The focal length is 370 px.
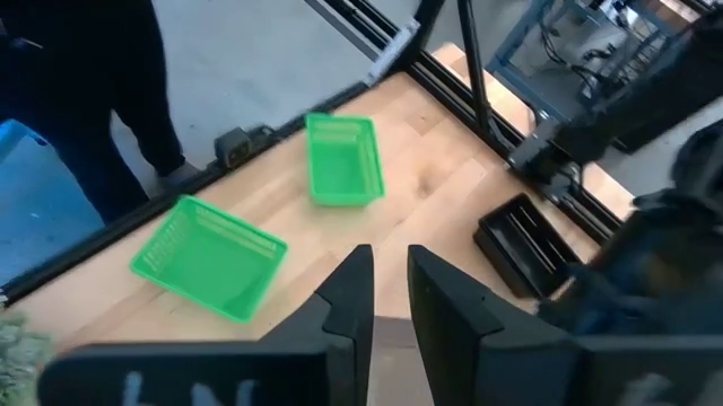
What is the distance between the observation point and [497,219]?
0.636 metres

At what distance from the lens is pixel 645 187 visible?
226.2 centimetres

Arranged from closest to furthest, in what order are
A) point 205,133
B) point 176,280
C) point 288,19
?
point 176,280, point 205,133, point 288,19

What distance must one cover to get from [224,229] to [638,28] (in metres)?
3.333

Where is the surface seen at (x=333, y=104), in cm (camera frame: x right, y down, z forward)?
(-5.4, -19.1, 69.8)

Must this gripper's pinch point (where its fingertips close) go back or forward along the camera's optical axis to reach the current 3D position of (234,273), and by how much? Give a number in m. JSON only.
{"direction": "forward", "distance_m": 0.387}

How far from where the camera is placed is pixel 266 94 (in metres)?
1.815

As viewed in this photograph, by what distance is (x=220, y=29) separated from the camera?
1.954m

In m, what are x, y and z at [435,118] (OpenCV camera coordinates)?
(0.156, -0.178, 0.764)

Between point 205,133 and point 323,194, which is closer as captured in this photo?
point 323,194

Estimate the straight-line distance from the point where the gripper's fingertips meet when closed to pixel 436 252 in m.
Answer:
0.515

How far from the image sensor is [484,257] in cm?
62.8

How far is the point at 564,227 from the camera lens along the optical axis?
70.5 centimetres

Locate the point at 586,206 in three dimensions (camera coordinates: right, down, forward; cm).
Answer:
(45.8, 0.8, 73.1)

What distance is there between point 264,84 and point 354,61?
22.56 inches

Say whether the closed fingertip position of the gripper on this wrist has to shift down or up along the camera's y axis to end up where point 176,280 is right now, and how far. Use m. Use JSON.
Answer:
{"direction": "down", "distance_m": 0.083}

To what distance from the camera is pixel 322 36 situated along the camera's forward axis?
7.051 ft

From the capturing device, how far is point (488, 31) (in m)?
2.402

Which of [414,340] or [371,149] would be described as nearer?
[414,340]

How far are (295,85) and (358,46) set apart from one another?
0.474 metres

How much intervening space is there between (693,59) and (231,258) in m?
0.639

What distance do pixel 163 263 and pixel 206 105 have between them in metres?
1.417

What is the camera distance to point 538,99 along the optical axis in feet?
6.830

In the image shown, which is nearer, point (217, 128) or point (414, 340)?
point (414, 340)

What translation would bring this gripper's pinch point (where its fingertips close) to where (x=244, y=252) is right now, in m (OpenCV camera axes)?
(-0.176, 0.050, 0.401)

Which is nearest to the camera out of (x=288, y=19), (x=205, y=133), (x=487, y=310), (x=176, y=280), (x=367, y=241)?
(x=487, y=310)

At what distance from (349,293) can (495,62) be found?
2.266 meters
